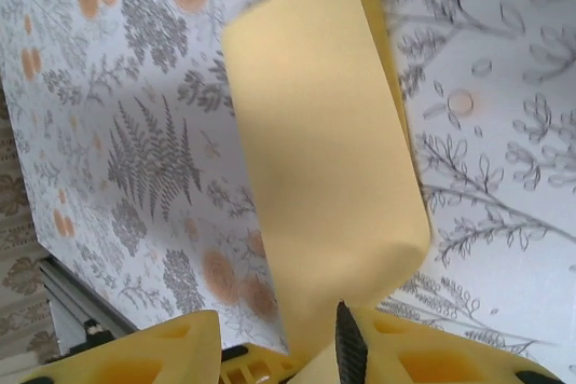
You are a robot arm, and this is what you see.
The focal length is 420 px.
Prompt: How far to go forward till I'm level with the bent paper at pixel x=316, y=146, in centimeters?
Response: 10.9 centimeters

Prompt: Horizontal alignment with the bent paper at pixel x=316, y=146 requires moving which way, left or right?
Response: right

